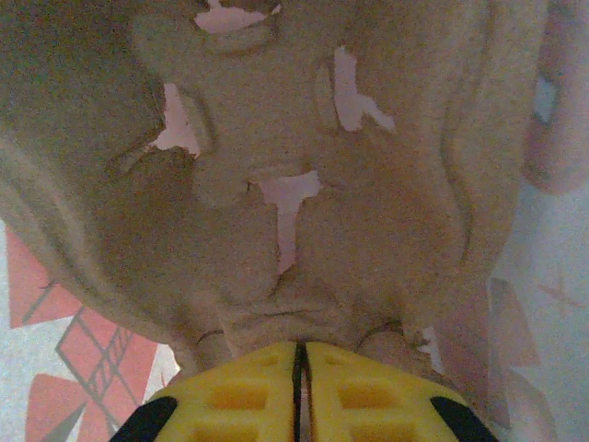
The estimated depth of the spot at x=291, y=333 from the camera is 3.9 inches.
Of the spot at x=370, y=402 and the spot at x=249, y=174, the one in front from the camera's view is the spot at x=370, y=402.
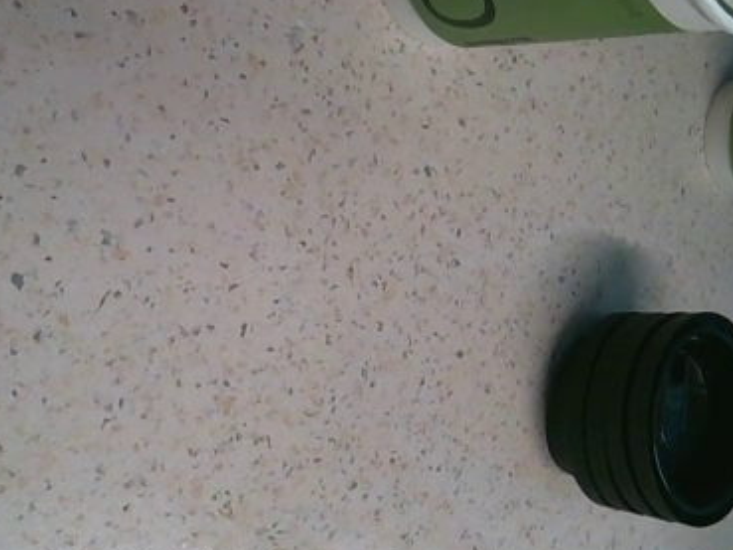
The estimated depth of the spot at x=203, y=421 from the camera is 9.3 inches.
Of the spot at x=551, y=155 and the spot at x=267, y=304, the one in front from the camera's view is the spot at x=267, y=304.
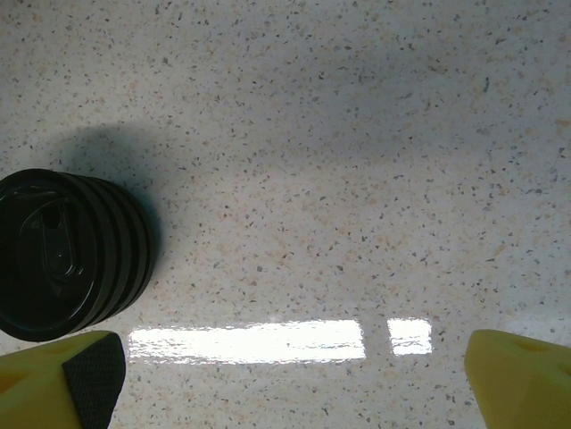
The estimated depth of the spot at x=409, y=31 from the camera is 7.8 inches.
